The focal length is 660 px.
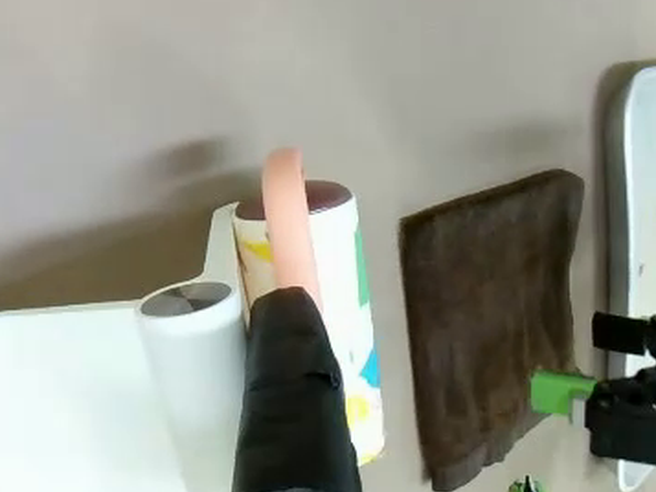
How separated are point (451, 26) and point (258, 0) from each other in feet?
0.402

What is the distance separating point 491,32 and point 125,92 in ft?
0.731

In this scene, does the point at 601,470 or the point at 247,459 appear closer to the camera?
the point at 247,459

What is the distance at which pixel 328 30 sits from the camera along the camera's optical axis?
28.3 cm

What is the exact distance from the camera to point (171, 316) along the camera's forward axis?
0.481 ft

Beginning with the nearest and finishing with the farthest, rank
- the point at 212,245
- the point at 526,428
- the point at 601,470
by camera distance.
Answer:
the point at 212,245 < the point at 526,428 < the point at 601,470

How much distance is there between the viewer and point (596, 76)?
44.8cm

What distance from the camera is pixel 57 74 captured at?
0.208m

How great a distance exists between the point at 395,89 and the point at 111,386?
0.204 meters

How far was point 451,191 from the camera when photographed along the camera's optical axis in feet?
1.149

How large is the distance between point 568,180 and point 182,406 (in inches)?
13.16

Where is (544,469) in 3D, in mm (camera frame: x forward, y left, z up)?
(473, -170, -166)

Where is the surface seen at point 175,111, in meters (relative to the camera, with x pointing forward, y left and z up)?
(0.240, 0.056, 0.051)

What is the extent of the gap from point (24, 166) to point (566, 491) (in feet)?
1.605

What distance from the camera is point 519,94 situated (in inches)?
15.11

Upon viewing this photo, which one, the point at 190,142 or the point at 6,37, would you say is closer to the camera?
the point at 6,37

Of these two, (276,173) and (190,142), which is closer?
(276,173)

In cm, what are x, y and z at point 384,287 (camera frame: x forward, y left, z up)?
(32.5, -2.8, -2.0)

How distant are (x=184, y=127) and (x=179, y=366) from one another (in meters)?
0.119

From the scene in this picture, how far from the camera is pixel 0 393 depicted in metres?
0.185

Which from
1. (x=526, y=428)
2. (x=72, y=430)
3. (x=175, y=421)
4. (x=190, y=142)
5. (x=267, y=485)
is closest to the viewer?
(x=267, y=485)

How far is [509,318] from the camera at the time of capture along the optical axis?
0.388 metres

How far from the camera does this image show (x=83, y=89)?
214 millimetres
